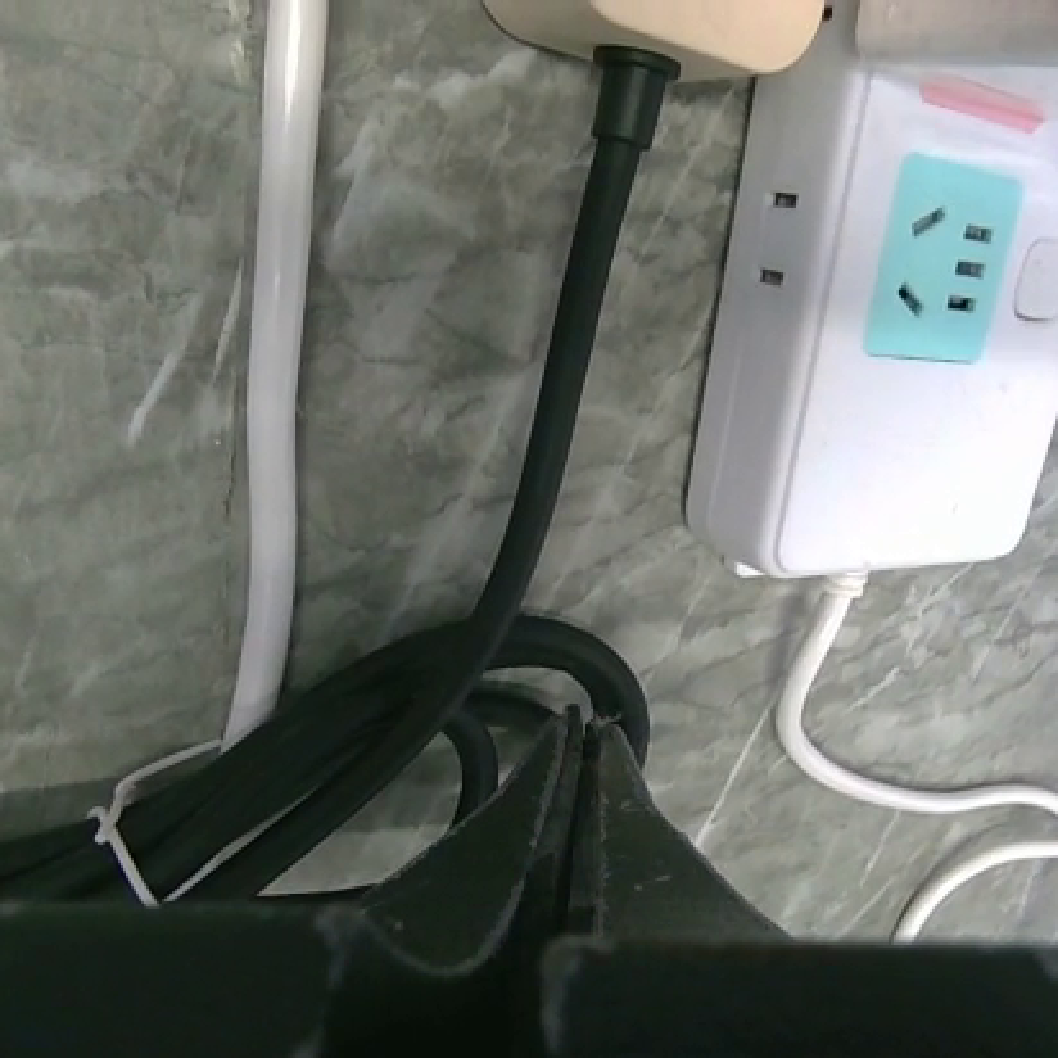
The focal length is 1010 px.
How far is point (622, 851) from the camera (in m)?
0.094
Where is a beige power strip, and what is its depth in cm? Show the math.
Position in the image: (715, 37)
Edge pixels: (522, 39), (810, 39)
Size in the image = 810 - 522 = 288 px
Real size ≈ 4.4 cm
Distance = focal length · real size / size in the image = 1010 · 4.4 / 288 = 15.4 cm
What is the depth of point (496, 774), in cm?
19.3
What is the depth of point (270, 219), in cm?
13.9
